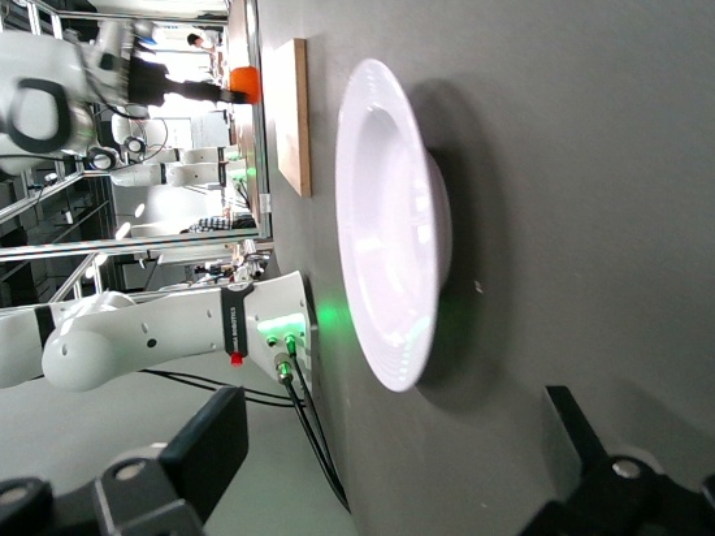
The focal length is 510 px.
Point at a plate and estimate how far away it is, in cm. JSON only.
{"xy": [388, 224], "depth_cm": 38.1}
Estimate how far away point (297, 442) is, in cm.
85.6
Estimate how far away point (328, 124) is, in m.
0.612
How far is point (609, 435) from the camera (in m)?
0.188
